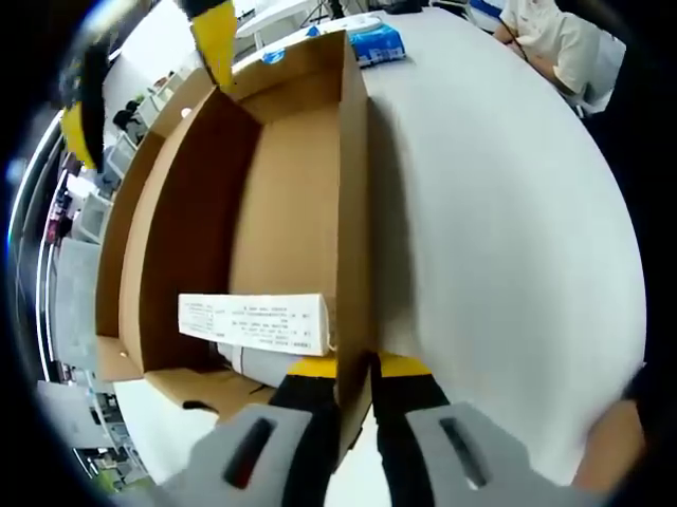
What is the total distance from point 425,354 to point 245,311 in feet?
0.397

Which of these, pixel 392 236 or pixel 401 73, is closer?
pixel 392 236

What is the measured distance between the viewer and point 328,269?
17.4 centimetres

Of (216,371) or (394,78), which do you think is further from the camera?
(394,78)

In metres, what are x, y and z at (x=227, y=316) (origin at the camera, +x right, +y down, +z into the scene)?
(-0.072, 0.035, 0.114)

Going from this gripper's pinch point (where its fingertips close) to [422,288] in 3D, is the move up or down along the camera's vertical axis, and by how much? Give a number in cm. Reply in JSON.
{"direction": "up", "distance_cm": 2.8}

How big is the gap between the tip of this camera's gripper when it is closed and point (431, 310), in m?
0.064

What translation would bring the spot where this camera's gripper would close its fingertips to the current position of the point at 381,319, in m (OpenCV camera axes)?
(0.024, -0.006, 0.030)

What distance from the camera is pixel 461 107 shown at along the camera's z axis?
0.178m

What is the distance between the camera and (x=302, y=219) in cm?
19.0

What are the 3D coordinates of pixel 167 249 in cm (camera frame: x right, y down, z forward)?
(-16.5, -0.7, 15.0)

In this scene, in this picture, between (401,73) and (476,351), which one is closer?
(476,351)

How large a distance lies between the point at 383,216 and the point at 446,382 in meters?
0.136

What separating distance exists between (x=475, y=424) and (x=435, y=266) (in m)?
0.118

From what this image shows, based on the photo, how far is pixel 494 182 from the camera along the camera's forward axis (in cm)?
15.4

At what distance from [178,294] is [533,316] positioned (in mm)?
300

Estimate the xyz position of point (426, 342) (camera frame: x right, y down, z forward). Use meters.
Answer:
(0.053, 0.060, 0.143)

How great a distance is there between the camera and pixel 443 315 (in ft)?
0.472

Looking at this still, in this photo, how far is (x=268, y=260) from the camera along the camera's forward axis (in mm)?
190

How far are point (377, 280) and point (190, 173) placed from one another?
206 mm

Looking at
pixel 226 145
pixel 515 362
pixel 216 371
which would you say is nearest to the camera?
pixel 515 362

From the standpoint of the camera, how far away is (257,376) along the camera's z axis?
147 millimetres

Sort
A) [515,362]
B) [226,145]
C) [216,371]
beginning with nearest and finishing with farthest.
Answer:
[515,362]
[216,371]
[226,145]

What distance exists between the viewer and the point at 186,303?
0.127m

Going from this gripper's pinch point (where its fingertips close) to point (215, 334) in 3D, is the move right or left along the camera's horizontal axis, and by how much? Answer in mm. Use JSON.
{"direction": "left", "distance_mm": 81}

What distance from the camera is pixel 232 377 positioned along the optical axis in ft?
0.480

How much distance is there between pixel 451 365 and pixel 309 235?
0.498ft
